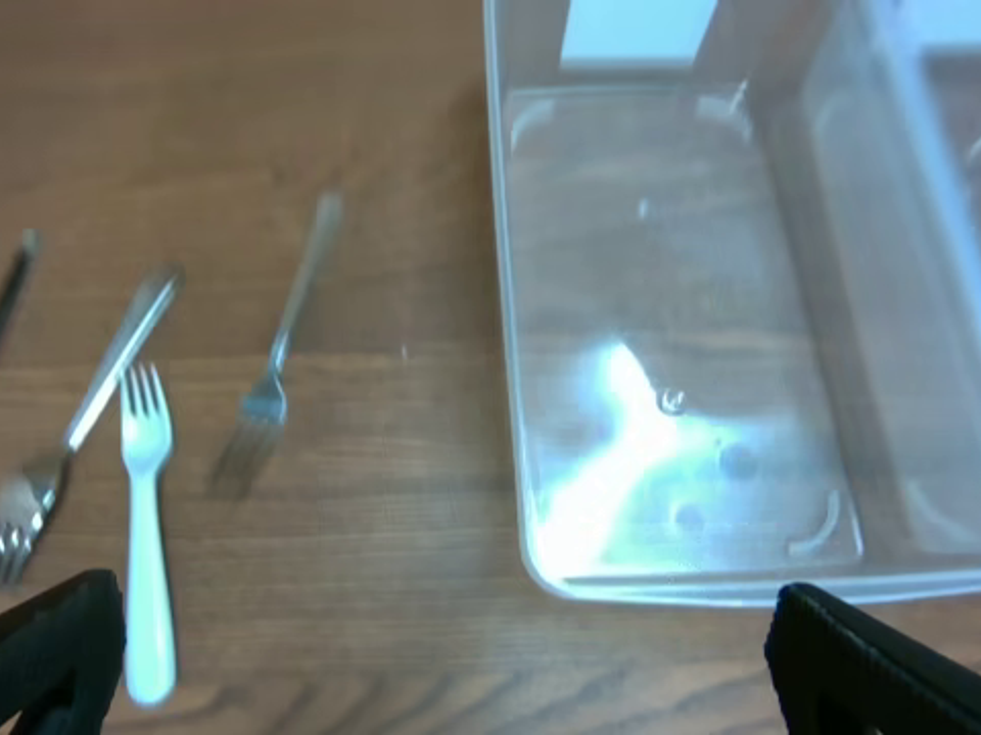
In image terms, the vertical direction the silver handle at <158, 286> must move to reach the white plastic handle at <150, 631> is down.
The gripper backs away from the white plastic handle at <150, 631> by moving to the right.
The gripper lines up with the silver handle at <158, 286> by moving to the left.
